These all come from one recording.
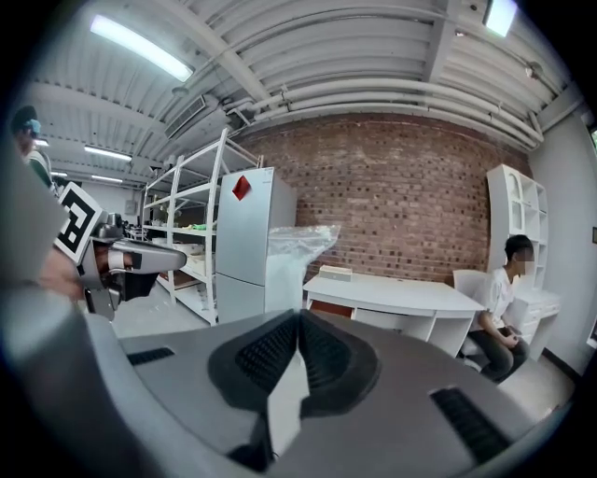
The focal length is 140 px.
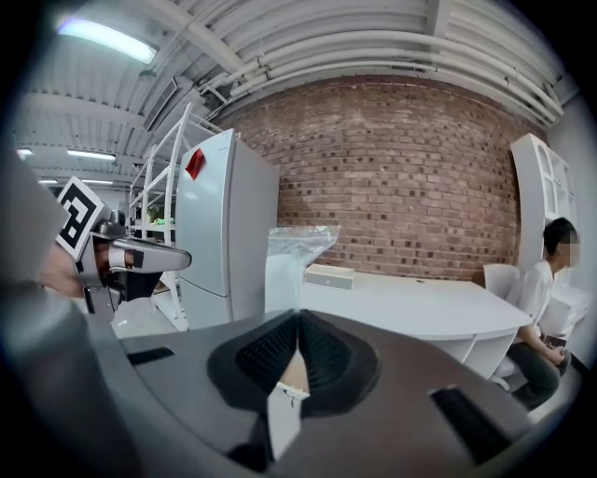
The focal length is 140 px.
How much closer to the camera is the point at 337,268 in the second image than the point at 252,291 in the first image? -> 19.9cm
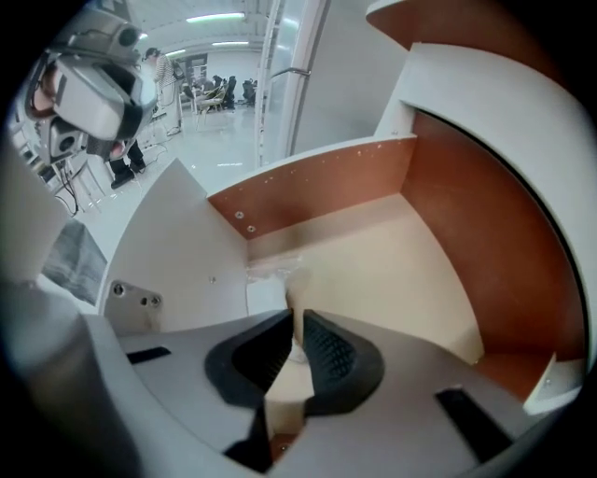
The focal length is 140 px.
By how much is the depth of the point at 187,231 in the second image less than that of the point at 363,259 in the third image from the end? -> 58.8cm
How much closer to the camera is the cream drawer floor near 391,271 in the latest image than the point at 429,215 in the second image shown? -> 60.6cm
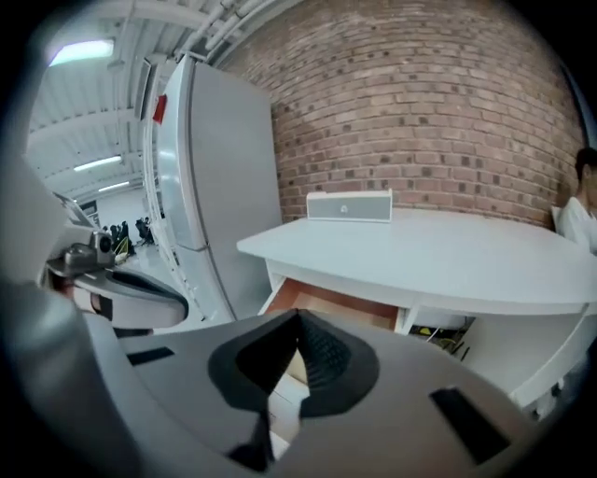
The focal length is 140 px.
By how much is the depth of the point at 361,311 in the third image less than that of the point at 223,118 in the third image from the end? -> 126.6cm
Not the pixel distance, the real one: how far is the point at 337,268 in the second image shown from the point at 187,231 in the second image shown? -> ~90.9cm
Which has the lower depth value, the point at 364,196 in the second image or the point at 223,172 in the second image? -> the point at 223,172 in the second image
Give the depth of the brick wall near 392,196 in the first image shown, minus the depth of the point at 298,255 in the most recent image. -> 94.5cm
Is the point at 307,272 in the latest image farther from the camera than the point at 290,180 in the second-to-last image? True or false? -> true
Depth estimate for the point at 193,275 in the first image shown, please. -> ~121.3cm
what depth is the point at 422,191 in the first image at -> ~106.0cm
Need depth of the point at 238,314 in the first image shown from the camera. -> ~105.2cm
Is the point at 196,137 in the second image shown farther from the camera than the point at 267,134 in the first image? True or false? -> false
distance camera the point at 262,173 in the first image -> ~93.3cm
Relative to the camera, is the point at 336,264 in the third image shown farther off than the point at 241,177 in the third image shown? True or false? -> true
